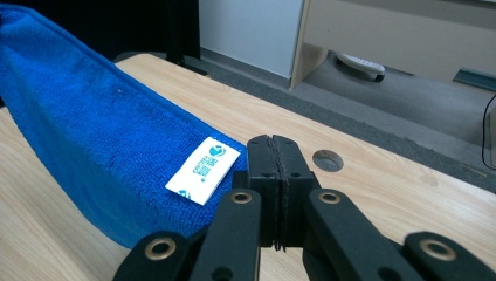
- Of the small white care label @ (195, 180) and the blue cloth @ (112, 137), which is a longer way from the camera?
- the blue cloth
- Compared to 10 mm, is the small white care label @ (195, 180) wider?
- yes
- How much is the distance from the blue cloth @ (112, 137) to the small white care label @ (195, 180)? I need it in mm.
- roughly 78 mm
